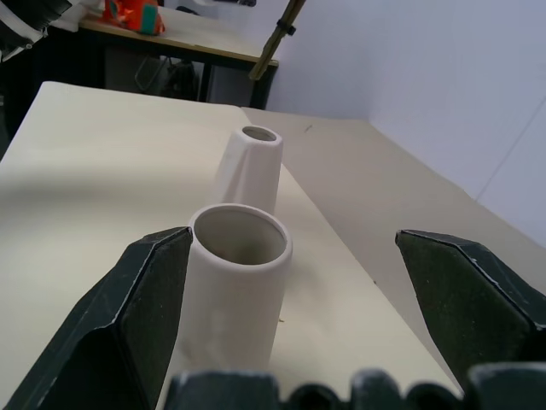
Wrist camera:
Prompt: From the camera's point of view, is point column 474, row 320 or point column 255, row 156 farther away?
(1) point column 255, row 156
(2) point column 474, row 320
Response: 1

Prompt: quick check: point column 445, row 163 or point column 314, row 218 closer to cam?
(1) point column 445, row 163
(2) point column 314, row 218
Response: 2

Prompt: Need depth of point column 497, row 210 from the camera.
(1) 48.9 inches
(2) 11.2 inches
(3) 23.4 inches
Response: 3

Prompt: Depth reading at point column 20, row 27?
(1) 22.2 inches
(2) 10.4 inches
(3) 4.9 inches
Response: 2

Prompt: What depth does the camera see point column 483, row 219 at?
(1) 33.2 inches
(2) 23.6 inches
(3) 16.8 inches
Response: 2

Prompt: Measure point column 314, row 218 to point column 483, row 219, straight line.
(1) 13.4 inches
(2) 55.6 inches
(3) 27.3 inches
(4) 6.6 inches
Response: 1

